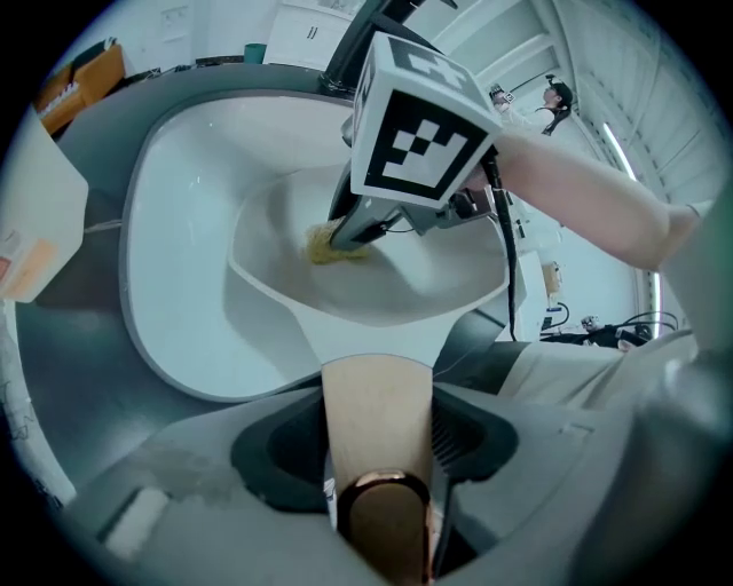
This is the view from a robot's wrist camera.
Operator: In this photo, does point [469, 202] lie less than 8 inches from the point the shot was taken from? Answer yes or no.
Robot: Yes
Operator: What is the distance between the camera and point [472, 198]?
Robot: Roughly 5.3 inches from the viewpoint.
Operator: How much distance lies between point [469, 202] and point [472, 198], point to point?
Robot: It comes to 0.2 inches.
